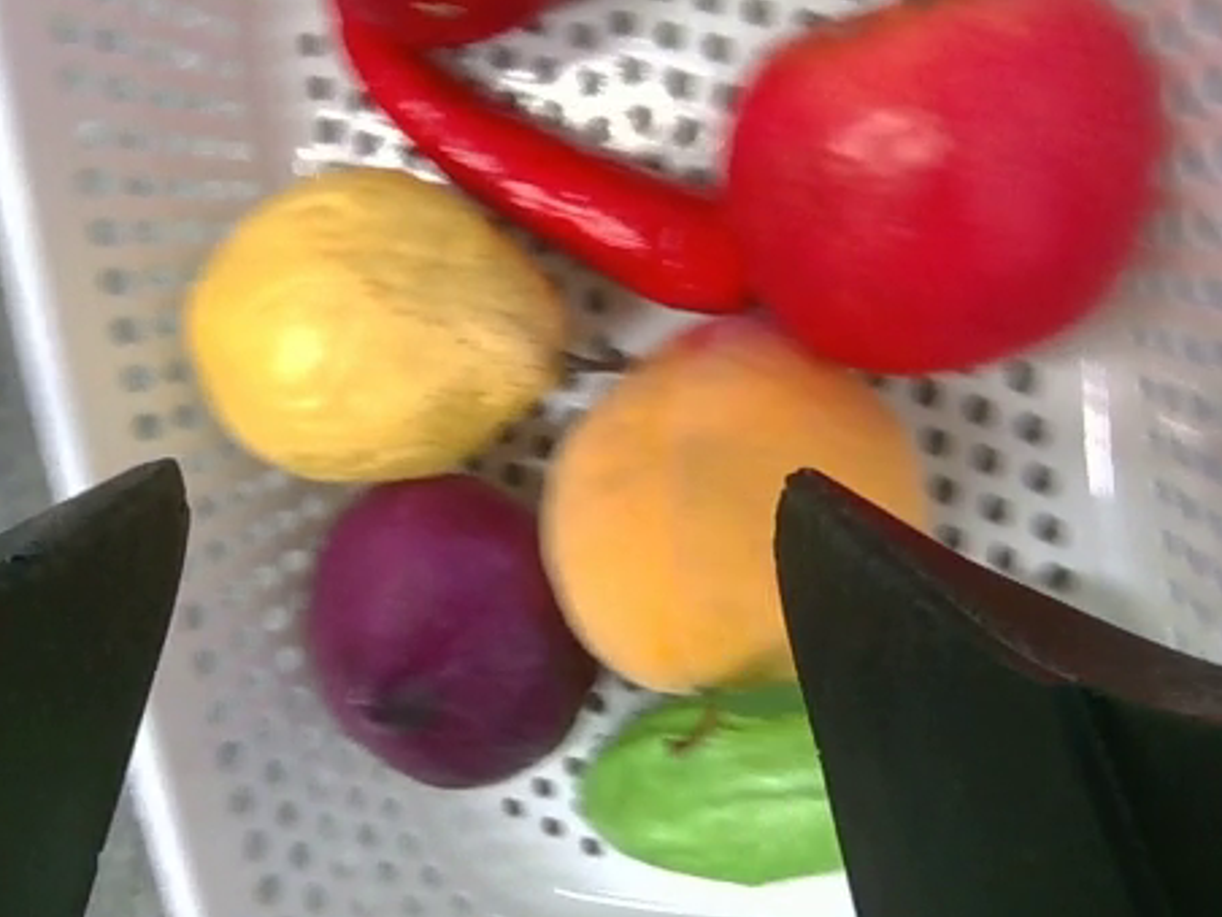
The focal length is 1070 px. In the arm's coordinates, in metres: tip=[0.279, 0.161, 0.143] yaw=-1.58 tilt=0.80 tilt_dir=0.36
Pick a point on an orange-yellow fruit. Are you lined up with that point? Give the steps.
Orange-yellow fruit: pixel (666, 482)
Spot straight below the gripper: (616, 405)
Offset right in the image: about 0.013 m
Offset up in the image: about -0.012 m
Image right, in the arm's axes = (cos(yaw), sin(yaw)) = (cos(-1.58), sin(-1.58)) = (-0.009, -1.000)
Image up, in the arm's axes = (-sin(yaw), cos(yaw)) = (1.000, -0.009)
Move = offset right * image right + offset up * image up = 0.013 * (-0.009, -1.000) + (-0.012) * (1.000, -0.009) = (-0.012, -0.013) m
New position = tip + move = (0.279, 0.161) + (-0.012, -0.013) = (0.267, 0.148) m
Length of the move = sqrt((-0.012)^2 + (-0.013)^2) = 0.018 m
Lined up (within 0.02 m)? 0.018 < 0.02, so yes
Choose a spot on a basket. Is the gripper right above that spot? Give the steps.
Basket: pixel (1147, 469)
Spot straight below the gripper: (616, 405)
Offset right in the image: about 0.105 m
Offset up in the image: about -0.016 m
Image right, in the arm's axes = (cos(yaw), sin(yaw)) = (cos(-1.58), sin(-1.58)) = (-0.009, -1.000)
Image up, in the arm's axes = (-sin(yaw), cos(yaw)) = (1.000, -0.009)
Move = offset right * image right + offset up * image up = 0.105 * (-0.009, -1.000) + (-0.016) * (1.000, -0.009) = (-0.017, -0.105) m
New position = tip + move = (0.279, 0.161) + (-0.017, -0.105) = (0.262, 0.056) m
Length of the move = sqrt((-0.017)^2 + (-0.105)^2) = 0.106 m
Lined up (within 0.02 m)? 0.106 >= 0.02, so no
